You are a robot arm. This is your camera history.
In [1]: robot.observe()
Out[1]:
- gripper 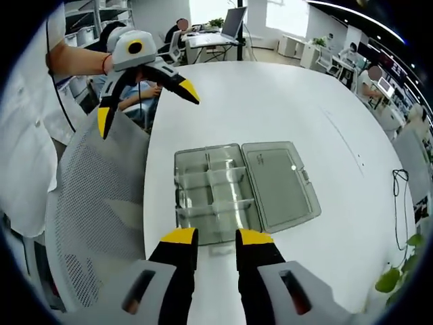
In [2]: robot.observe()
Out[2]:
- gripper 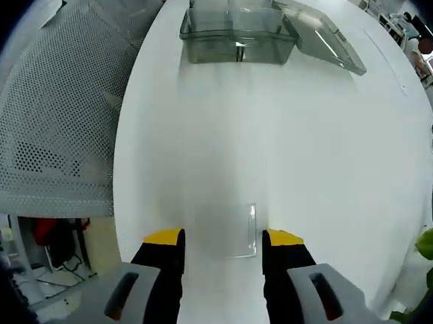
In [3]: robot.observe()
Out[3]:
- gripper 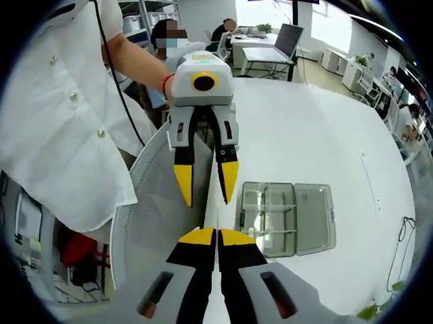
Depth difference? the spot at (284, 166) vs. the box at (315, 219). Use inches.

4.2 inches behind.

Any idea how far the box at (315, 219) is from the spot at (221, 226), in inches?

About 8.5 inches.

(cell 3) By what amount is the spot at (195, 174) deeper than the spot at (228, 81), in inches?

It's 8.1 inches farther away.

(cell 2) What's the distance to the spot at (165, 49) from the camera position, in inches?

Roughly 6.3 inches.

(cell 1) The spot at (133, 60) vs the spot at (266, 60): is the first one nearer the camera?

yep

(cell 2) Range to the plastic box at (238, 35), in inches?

It's roughly 4.1 inches from the lens.

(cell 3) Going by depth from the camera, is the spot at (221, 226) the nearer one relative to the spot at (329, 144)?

yep

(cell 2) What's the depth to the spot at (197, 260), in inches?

4.7 inches from the camera.

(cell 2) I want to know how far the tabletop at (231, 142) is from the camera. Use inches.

Around 5.3 inches.

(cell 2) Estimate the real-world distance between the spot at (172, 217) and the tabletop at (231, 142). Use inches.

About 3.2 inches apart.

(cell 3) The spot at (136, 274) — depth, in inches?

Roughly 6.1 inches from the viewpoint.

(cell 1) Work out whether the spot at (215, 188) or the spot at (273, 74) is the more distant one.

The spot at (273, 74) is the more distant one.

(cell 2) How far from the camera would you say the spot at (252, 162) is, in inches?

Somewhere near 5.1 inches.

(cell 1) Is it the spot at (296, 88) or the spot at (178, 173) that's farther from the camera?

The spot at (296, 88) lies farther out.

